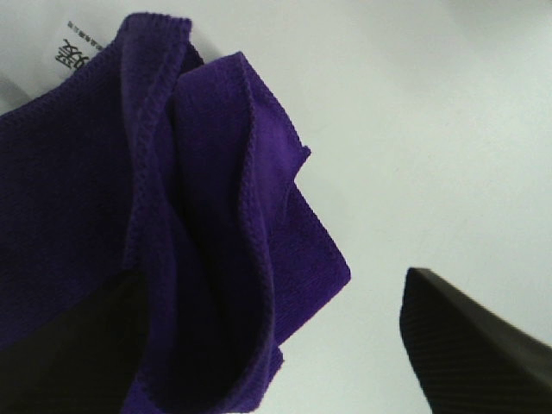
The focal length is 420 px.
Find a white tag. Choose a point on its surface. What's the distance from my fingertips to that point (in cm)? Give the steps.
Where the fingertips would meet: pixel (274, 299), depth ~ 12.1 cm
White tag: pixel (68, 54), depth ~ 17.5 cm
Ahead = object depth - fingertip depth = 17.5 - 12.1 = 5.4 cm
Right of the fingertips ~ -8.4 cm
Down from the fingertips ~ -8.6 cm
Total distance = sqrt(ahead**2 + right**2 + down**2) = sqrt(5.4**2 + (-8.4)**2 + (-8.6)**2) = 13.2 cm
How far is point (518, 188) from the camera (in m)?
0.288
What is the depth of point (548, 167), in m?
0.302
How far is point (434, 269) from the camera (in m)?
0.255
